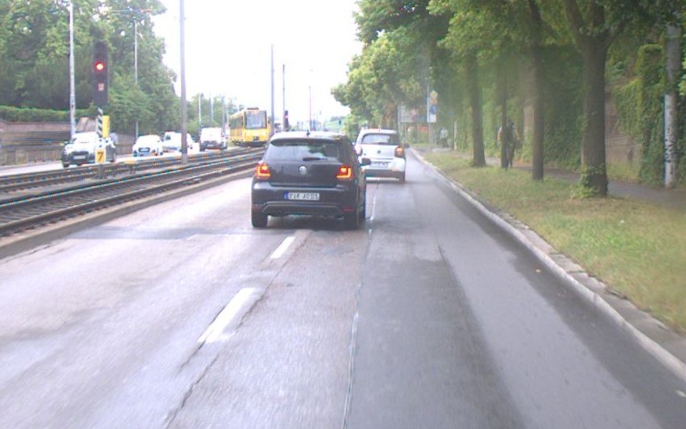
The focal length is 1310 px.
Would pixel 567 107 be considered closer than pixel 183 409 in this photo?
No

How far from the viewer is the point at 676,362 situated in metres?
8.50

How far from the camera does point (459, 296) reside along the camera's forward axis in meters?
11.7

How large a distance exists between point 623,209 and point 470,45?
1747 centimetres

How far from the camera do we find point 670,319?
991 centimetres

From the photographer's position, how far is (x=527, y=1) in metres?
29.1

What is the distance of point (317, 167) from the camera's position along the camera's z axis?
1923cm

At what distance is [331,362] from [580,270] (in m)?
5.55

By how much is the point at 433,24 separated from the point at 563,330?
34.8 metres

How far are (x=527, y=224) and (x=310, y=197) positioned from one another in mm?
3231

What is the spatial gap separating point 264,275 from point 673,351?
18.3 feet

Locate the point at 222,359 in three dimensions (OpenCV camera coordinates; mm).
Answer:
(-778, 896, 8669)

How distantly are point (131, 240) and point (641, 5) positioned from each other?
997cm

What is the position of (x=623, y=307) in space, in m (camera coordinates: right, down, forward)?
(2.29, 0.72, 10.67)

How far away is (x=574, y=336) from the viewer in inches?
378

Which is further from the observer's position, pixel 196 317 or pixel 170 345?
pixel 196 317

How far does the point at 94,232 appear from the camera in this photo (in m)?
18.5

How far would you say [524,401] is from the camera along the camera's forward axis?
734cm

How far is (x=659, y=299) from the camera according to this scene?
10.7m

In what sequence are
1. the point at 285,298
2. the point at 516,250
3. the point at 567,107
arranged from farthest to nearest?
the point at 567,107, the point at 516,250, the point at 285,298

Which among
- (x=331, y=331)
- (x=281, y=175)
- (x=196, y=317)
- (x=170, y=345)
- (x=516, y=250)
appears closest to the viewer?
(x=170, y=345)

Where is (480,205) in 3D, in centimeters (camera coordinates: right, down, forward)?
(272, -18, 2598)

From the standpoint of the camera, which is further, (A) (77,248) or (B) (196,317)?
(A) (77,248)
